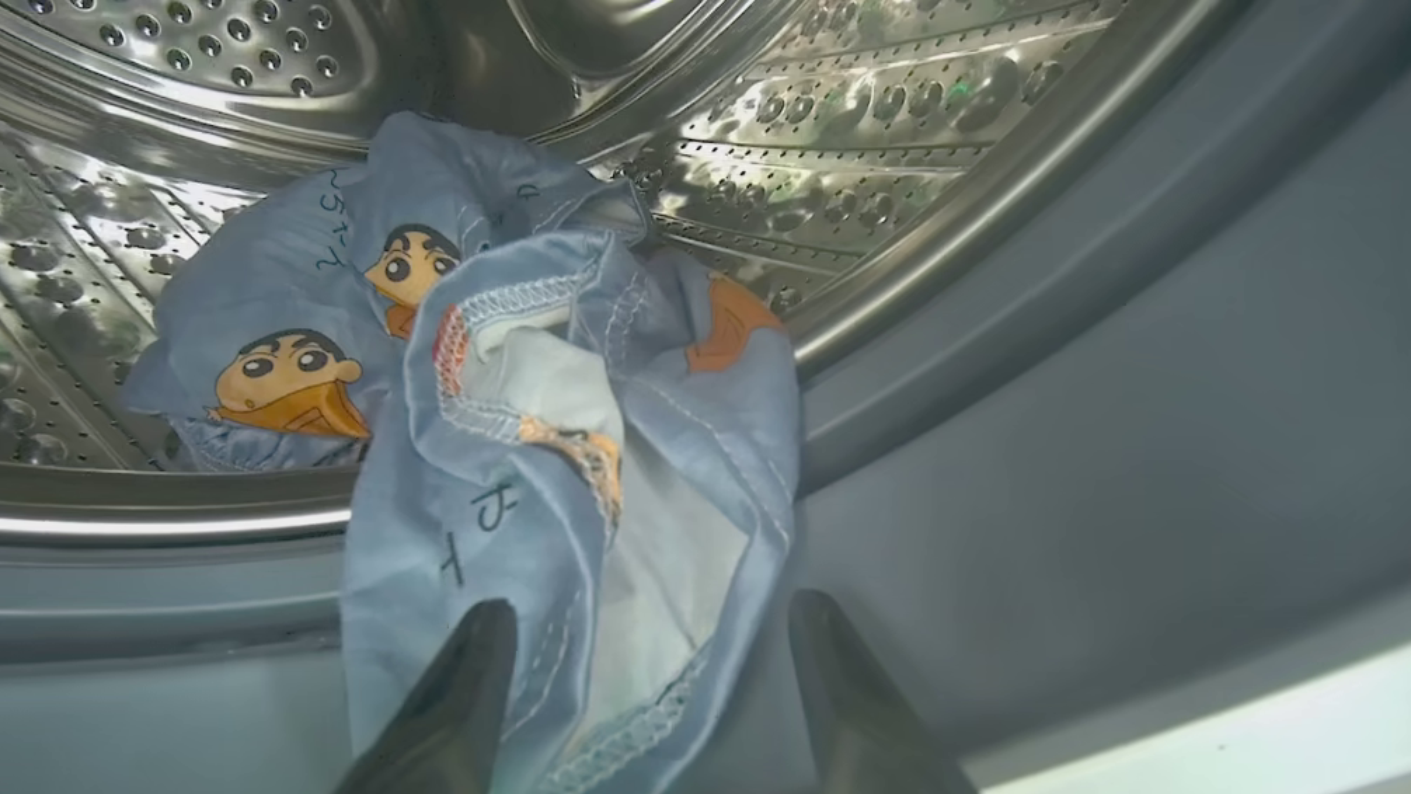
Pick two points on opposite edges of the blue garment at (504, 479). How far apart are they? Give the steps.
Real span ≈ 10.0 cm
Edges: (342, 577), (773, 317)
Span in the image = √((773 − 342)² + (577 − 317)²) = 503 px
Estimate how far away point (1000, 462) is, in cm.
10.3
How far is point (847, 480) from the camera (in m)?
0.122
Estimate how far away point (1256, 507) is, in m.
0.076
